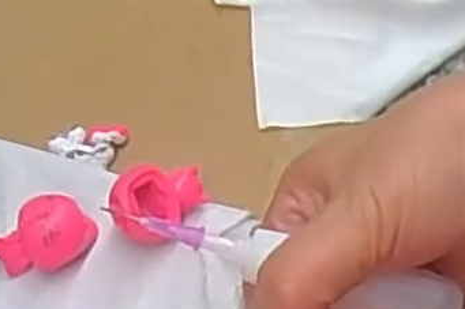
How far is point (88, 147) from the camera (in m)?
0.343
